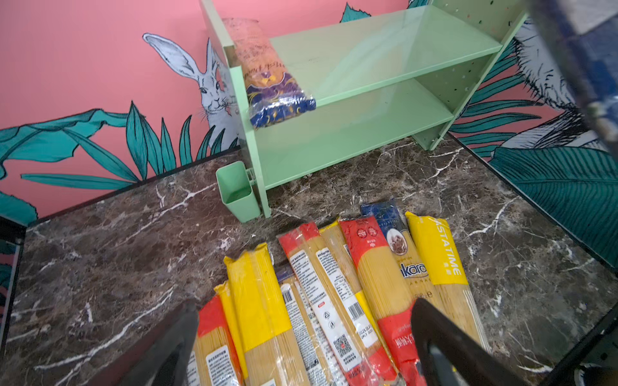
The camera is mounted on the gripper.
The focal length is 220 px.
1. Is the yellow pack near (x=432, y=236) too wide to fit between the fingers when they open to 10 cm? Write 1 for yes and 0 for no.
0
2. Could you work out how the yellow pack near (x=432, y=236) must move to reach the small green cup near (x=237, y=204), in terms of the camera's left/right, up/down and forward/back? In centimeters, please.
41.1 cm to the left, then 6.8 cm up, then 3.7 cm back
